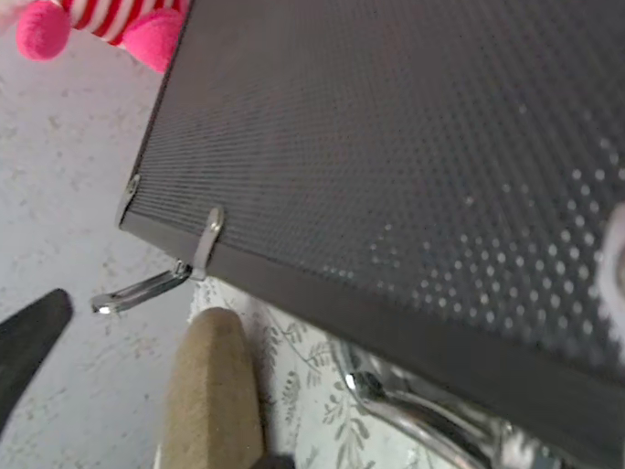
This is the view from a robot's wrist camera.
What's nearer the camera in this picture, the point at (358, 435) or the point at (122, 370)?
the point at (358, 435)
Estimate the camera's range to the point at (19, 169).
51.9 centimetres
Say the depth of the point at (13, 445).
56.1 centimetres
